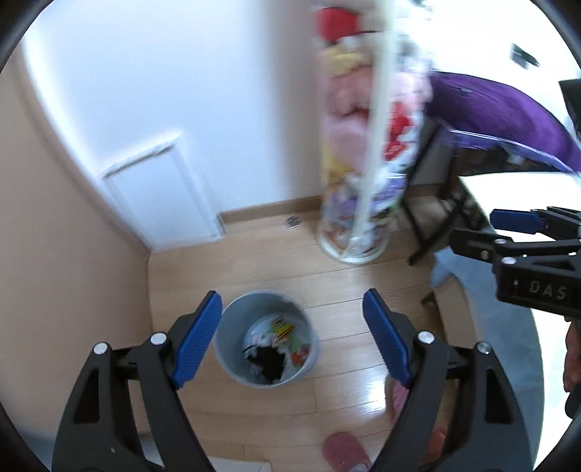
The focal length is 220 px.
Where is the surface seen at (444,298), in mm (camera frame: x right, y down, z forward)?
(431, 176, 502)

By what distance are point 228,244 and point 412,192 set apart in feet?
2.876

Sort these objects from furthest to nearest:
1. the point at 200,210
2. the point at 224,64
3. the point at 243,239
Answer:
the point at 243,239, the point at 200,210, the point at 224,64

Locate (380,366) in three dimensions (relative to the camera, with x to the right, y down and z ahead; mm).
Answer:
(286, 420, 583)

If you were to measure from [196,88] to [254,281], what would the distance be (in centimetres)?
67.7

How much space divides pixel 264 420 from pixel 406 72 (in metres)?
0.950

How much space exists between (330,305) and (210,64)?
83.0cm

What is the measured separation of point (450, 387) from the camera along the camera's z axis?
0.485 metres

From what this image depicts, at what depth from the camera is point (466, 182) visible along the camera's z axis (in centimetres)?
33.3

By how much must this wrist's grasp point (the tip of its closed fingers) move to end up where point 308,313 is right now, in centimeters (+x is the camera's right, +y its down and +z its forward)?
(5.8, 22.9, 58.8)

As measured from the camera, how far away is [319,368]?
608mm

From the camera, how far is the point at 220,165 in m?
0.721

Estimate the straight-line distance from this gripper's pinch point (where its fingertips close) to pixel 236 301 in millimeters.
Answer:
399

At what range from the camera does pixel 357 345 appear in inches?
25.00

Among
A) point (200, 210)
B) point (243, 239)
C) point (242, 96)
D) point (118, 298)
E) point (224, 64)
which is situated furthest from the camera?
point (243, 239)

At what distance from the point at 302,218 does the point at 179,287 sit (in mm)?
595

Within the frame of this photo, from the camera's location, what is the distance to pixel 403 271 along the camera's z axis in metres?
0.759

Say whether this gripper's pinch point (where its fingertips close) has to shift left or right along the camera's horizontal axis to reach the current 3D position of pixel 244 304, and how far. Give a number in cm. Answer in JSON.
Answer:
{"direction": "left", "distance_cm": 11.7}

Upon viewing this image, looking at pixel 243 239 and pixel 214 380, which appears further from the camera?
pixel 243 239

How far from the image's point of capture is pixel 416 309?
67.0cm

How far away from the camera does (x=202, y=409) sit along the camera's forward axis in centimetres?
54.2

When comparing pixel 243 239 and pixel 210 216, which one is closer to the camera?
pixel 210 216

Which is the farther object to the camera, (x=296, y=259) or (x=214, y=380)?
(x=296, y=259)

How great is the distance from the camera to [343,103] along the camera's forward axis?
0.385 meters

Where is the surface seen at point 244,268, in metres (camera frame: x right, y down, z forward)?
(-0.182, 0.125, 0.842)

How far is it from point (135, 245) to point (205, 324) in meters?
0.973

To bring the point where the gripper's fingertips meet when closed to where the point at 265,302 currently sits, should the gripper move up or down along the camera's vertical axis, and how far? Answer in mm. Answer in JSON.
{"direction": "down", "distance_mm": 142}
